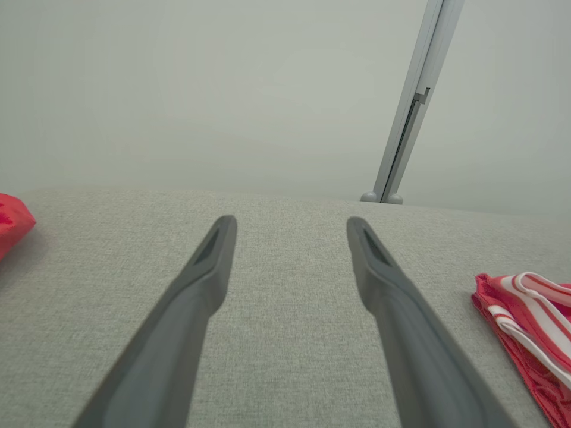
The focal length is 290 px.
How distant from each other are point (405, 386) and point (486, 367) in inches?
7.84

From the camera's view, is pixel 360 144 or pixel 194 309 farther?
pixel 360 144

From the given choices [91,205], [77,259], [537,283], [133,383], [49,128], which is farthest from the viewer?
[49,128]

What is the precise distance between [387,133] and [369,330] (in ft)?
1.747

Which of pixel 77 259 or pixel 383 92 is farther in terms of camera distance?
pixel 383 92

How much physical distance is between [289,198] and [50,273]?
0.260 m

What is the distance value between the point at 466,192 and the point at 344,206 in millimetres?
526

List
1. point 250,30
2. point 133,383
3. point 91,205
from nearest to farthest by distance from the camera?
point 133,383 → point 91,205 → point 250,30

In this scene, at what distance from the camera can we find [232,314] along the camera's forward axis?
228mm

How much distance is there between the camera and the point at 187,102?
62.1cm

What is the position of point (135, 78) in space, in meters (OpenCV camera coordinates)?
(-0.306, -0.279, 0.597)

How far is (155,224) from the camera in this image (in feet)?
1.066

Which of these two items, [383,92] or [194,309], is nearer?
[194,309]

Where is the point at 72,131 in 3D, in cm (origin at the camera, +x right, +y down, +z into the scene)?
(-47.7, -18.5, 65.9)

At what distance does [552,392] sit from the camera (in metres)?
0.176

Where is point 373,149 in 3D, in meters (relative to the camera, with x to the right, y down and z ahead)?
(0.208, -0.152, 0.668)

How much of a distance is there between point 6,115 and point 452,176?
104.8 cm

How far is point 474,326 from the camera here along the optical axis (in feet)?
0.758

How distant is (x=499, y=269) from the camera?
11.69 inches

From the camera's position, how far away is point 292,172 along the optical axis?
0.700 m

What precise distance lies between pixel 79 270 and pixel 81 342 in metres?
0.079

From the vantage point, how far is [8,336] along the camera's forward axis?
0.201 meters

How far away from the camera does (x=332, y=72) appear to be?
0.584 m
